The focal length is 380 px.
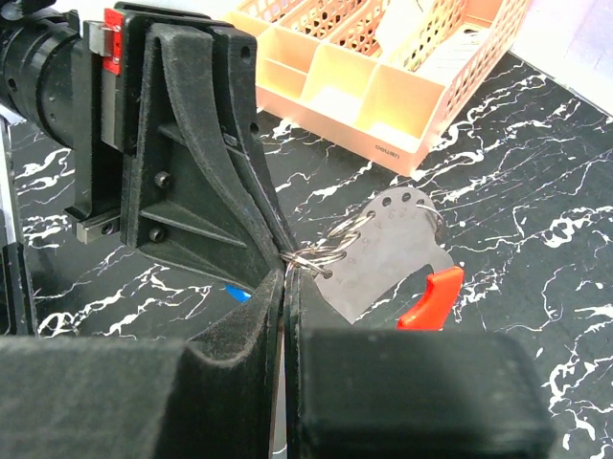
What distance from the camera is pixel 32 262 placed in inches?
17.22

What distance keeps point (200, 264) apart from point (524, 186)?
0.390m

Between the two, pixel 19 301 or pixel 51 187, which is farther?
pixel 51 187

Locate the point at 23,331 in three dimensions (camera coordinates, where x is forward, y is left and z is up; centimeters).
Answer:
(39.3, 29.9, -10.4)

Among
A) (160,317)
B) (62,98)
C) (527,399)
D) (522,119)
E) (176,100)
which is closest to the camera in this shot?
(527,399)

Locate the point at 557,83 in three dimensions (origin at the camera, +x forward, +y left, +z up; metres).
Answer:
(0.506, -0.341, 0.203)

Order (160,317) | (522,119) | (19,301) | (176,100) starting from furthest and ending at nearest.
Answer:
1. (522,119)
2. (19,301)
3. (160,317)
4. (176,100)

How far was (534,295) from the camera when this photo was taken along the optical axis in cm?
35.8

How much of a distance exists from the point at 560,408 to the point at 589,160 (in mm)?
289

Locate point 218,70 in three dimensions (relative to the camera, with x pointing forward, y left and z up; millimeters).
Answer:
(155, 37, 68)

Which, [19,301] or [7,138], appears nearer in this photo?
[19,301]

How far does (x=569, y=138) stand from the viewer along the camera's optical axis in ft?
1.491

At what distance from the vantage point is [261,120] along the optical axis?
52.3 cm

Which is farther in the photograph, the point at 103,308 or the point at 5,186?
the point at 5,186

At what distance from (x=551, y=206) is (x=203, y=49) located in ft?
1.341

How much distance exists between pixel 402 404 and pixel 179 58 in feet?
0.440

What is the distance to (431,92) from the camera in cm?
40.9

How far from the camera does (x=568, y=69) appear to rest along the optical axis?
1.670 feet

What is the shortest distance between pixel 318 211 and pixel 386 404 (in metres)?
0.405

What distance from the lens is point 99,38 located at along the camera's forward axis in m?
0.124

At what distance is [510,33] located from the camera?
52.3 centimetres

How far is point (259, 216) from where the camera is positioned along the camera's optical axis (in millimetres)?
163

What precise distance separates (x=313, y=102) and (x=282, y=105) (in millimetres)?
42
